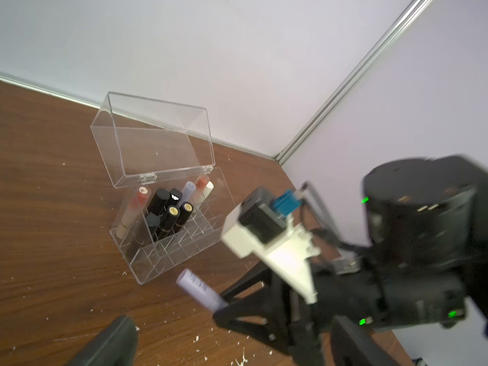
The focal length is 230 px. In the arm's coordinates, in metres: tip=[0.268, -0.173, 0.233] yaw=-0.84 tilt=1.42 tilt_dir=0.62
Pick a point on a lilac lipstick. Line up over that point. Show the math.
Lilac lipstick: at (200, 289)
Going straight down, the gripper lands: below the picture
Gap right in the picture ~ 0.041 m
Gap up in the picture ~ 0.087 m
Picture right, in the arm's axes = (cos(yaw), sin(yaw)) = (cos(-0.84), sin(-0.84)) = (0.667, -0.745)
Picture up, in the arm's axes = (-sin(yaw), cos(yaw)) = (0.745, 0.667)
Move = gap right * picture right + gap up * picture up = 0.041 * (0.667, -0.745) + 0.087 * (0.745, 0.667) = (0.092, 0.027) m
Target = tip + move = (0.268, -0.173) + (0.092, 0.027) = (0.360, -0.146) m
Length of the move = sqrt(0.092**2 + 0.027**2) = 0.096 m
Lined up before moving (within 0.02 m)? 0.096 >= 0.02, so no
